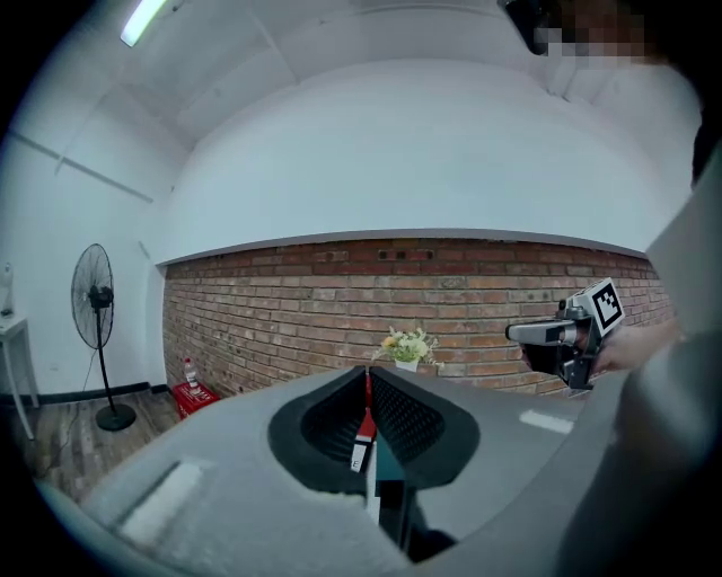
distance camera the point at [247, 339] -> Depth: 0.825 metres.
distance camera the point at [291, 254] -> Depth: 0.822 metres.
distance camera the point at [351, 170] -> Depth: 0.644 metres.
